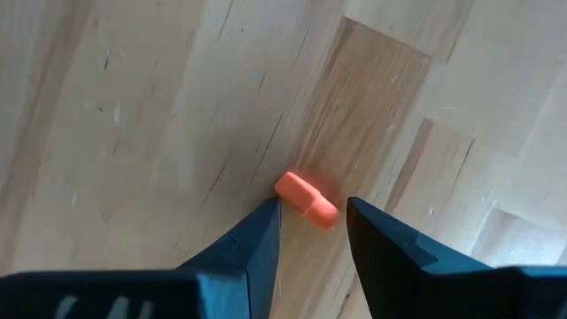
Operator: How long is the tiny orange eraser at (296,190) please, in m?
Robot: Approx. 0.025 meters.
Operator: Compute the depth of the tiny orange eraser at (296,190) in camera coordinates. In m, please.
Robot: Approx. 0.102 meters.
